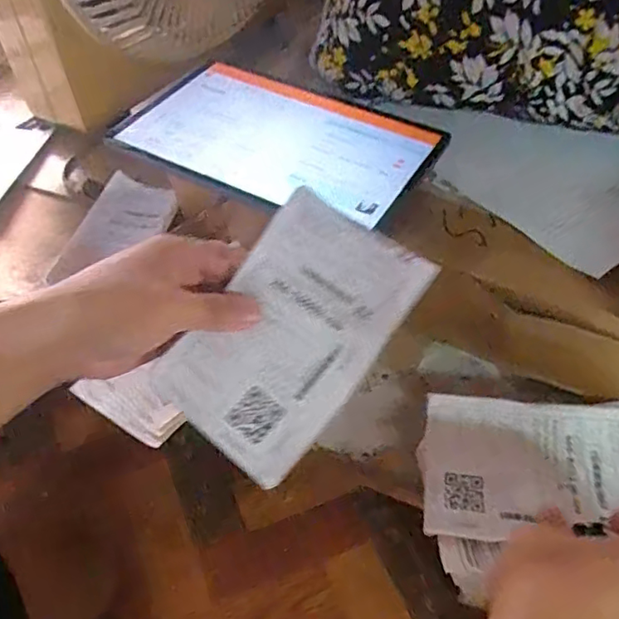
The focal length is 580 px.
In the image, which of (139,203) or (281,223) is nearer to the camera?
(281,223)

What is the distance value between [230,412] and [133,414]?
0.136 meters

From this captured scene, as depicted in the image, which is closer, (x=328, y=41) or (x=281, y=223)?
(x=281, y=223)

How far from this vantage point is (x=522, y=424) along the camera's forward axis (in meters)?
0.398

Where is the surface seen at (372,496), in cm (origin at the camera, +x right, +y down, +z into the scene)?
(8.1, 24.3, 75.3)

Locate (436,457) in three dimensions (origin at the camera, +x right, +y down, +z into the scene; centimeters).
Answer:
(8.6, 10.0, 39.2)

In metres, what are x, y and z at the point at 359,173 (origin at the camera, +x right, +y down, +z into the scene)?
(0.039, -0.106, 0.451)

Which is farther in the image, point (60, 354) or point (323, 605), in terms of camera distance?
point (323, 605)

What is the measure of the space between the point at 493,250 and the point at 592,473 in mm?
171

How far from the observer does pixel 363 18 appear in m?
0.525

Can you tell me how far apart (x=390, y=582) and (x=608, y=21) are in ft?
2.007

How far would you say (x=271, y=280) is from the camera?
34.6 cm

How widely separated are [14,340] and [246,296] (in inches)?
4.93

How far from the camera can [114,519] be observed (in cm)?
76.4

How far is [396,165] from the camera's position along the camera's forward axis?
0.462 m

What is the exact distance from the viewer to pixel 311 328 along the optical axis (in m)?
0.335

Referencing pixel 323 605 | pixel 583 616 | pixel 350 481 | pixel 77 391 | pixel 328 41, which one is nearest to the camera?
pixel 583 616

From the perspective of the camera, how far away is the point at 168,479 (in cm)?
78.6

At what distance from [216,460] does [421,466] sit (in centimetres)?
45.5

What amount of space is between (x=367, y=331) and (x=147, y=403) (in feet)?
0.625

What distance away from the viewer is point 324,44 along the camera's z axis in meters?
0.551

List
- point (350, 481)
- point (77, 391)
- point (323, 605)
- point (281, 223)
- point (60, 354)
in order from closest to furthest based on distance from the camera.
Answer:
point (60, 354)
point (281, 223)
point (77, 391)
point (323, 605)
point (350, 481)

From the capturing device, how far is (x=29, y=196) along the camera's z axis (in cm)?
62.0
